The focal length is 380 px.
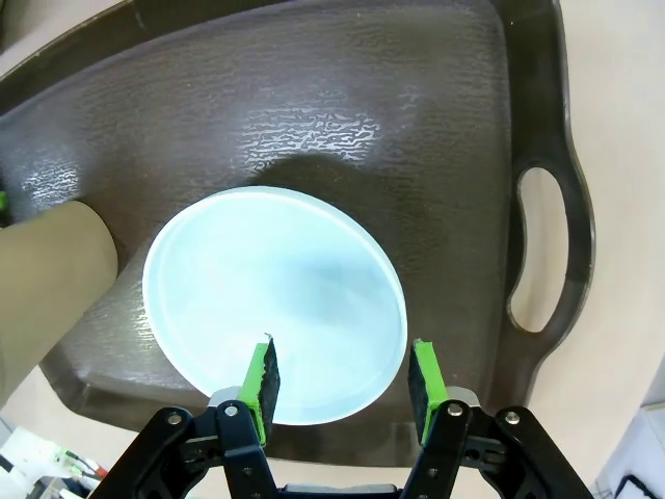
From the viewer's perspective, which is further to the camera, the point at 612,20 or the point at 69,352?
the point at 69,352

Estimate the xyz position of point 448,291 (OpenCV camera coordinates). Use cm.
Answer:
(6.0, 1.8, 19.2)

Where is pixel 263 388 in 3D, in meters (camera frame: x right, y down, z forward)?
(-0.023, 0.043, 0.116)

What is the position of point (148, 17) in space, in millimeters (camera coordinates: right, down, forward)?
(-88, -113, 138)

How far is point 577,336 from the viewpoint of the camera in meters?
0.195

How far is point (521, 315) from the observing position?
19.4cm

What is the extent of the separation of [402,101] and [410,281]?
90 mm

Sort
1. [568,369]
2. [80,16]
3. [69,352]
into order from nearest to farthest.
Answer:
[80,16]
[568,369]
[69,352]

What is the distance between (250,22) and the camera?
148 millimetres

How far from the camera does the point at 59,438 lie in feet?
1.268

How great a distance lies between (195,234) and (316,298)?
0.177ft

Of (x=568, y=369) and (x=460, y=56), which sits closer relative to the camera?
(x=460, y=56)

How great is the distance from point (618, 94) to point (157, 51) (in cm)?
23.2

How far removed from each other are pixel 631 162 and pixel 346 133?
5.86 inches

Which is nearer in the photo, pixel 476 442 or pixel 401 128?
pixel 476 442

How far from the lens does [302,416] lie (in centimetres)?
17.1

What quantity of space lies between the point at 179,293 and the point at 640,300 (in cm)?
25.8

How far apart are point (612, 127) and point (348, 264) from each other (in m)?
0.148

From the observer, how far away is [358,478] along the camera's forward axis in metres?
0.284

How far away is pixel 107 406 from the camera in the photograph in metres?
0.279

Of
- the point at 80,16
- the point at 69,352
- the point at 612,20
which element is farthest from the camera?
the point at 69,352

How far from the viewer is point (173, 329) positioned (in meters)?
0.160

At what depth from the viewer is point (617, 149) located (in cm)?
14.7
